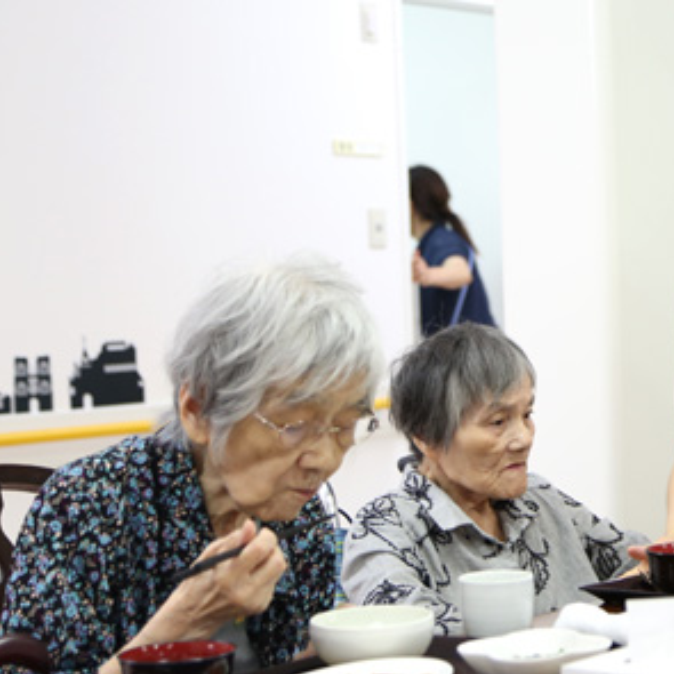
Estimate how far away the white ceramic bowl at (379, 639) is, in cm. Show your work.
Edges: (310, 638), (434, 625)
Physical size ≈ 12.8 cm
Size in the image = √((434 − 310)² + (638 − 625)²) = 125 px
Focal length ≈ 1500 px
Distance = focal length × physical size / size in the image = 1500 × 12.8 / 125 = 153.6 cm
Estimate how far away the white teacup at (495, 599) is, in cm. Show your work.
Edges: (459, 603), (534, 603)
Physical size ≈ 8.5 cm
Size in the image = 534 − 459 = 75 px
Distance = focal length × physical size / size in the image = 1500 × 8.5 / 75 = 170.0 cm
